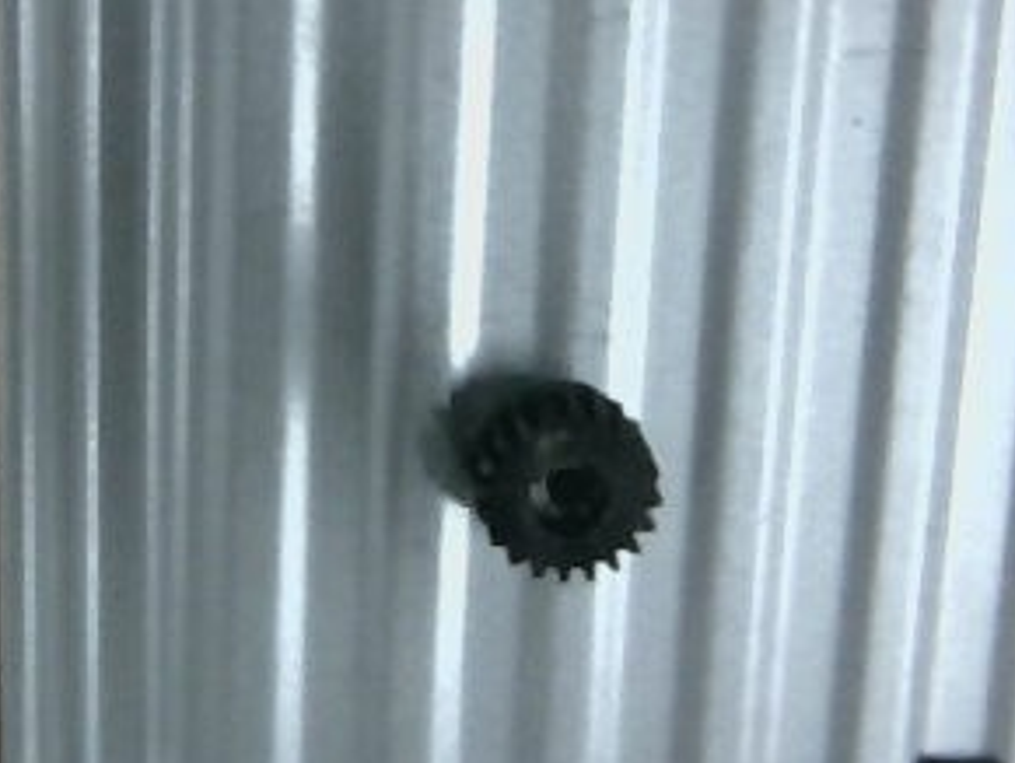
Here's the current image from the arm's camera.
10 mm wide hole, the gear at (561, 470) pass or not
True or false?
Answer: false
